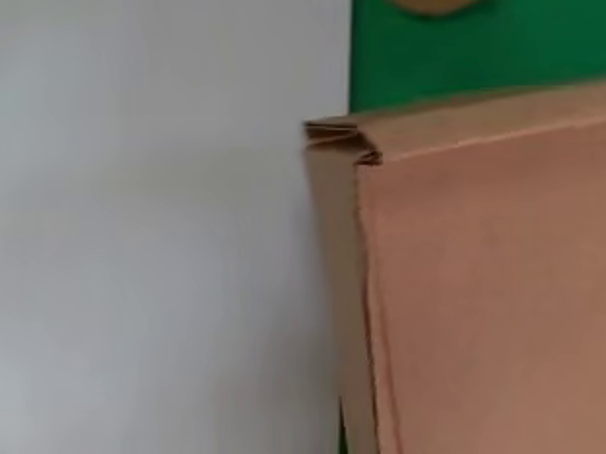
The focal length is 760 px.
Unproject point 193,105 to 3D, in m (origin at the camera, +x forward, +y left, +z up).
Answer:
(0.276, 0.038, 0.042)

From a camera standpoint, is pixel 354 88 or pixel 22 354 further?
pixel 354 88

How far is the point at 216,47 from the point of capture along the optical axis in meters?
0.285

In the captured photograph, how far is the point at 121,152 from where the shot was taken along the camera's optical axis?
26.7 cm

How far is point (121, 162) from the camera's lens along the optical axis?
0.266 meters

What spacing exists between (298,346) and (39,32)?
143mm

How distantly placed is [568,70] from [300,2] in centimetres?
10.9

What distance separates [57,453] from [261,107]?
137 millimetres

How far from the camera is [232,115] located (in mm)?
277

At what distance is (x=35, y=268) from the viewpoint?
251mm

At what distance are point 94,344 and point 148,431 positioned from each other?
0.109 feet

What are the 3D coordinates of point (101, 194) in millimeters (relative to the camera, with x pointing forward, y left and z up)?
(262, 68, 10)

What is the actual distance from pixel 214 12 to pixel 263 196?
73 millimetres

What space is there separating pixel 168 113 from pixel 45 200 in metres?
0.052

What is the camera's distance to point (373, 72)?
0.975 ft

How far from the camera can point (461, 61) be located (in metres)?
0.303

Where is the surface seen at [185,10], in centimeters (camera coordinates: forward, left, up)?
(28.8, 4.2, 7.8)

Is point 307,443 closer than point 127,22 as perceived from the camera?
Yes

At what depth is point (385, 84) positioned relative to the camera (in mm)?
296

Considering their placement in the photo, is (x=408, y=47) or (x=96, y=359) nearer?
(x=96, y=359)

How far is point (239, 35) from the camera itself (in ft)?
0.945
